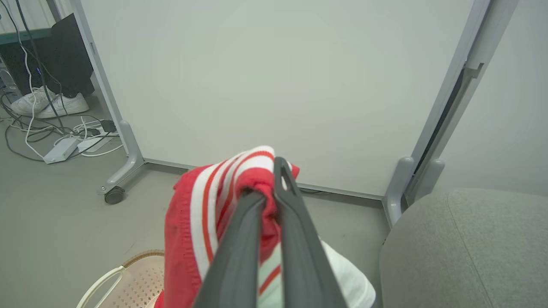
closer: the basket or the surface at [331, 178] = basket
excess range of the surface at [317, 201] relative to the seat near [463, 248] (inches) = 20.0
